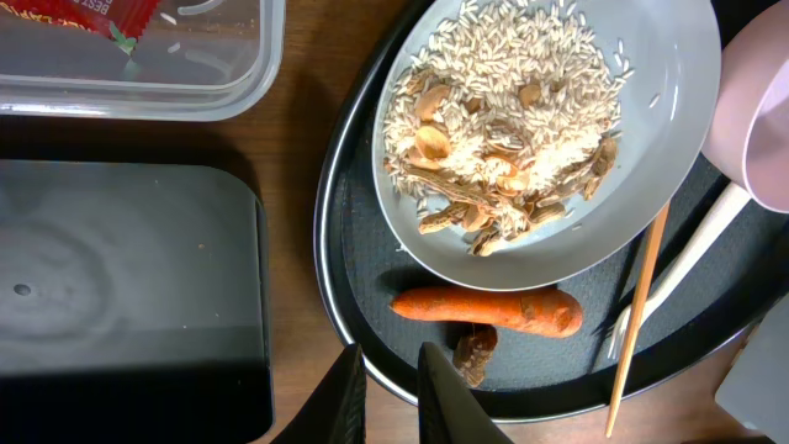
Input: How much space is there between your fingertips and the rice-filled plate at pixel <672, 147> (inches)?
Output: I estimate 8.7 in.
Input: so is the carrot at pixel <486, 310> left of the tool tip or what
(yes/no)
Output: No.
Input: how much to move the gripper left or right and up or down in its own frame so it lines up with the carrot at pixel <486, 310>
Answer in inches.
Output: It's 2.3 in to the right and 3.5 in down in the gripper's frame.
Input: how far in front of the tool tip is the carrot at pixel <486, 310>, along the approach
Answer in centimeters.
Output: 13.1 cm or so.
